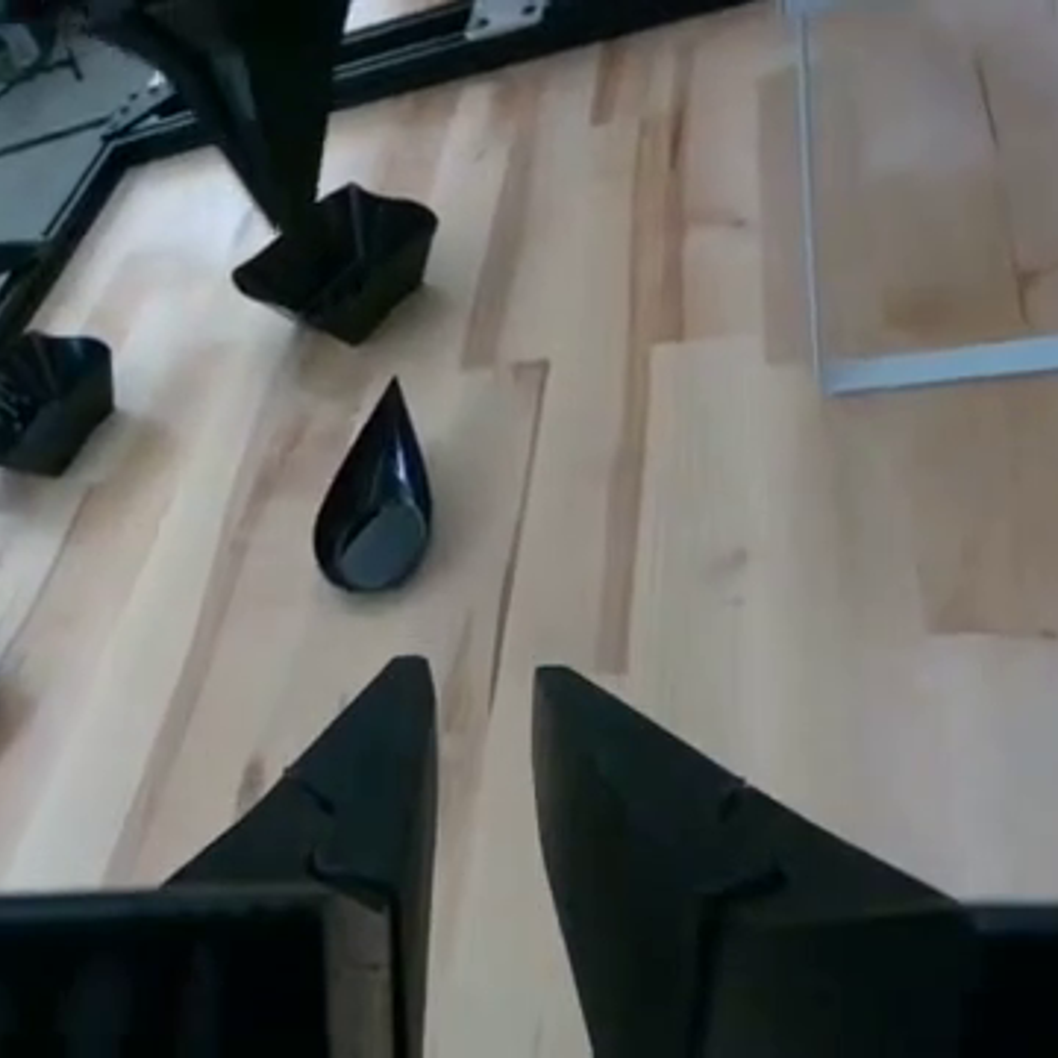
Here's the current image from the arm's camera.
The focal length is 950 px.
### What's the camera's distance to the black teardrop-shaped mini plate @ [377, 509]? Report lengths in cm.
Approximately 35.8 cm

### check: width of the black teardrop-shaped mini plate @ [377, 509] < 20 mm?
No

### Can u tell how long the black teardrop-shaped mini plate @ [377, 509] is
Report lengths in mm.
Approximately 64 mm

